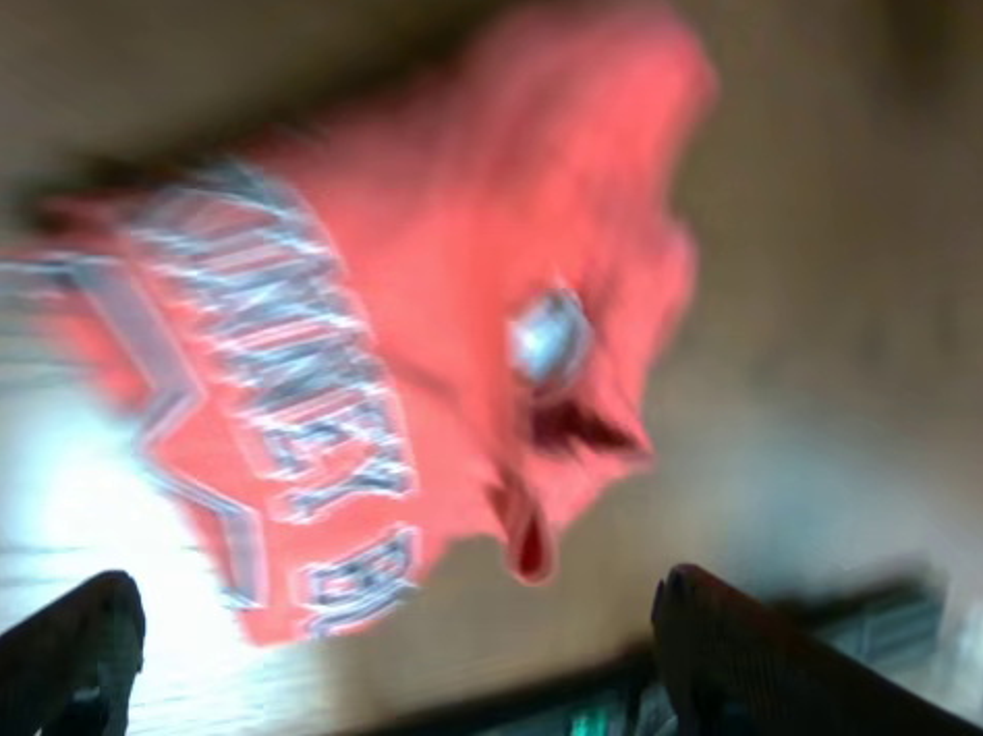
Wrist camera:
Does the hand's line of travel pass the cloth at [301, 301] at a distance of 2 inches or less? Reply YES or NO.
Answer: YES
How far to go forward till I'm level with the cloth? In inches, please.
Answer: 5.2 inches
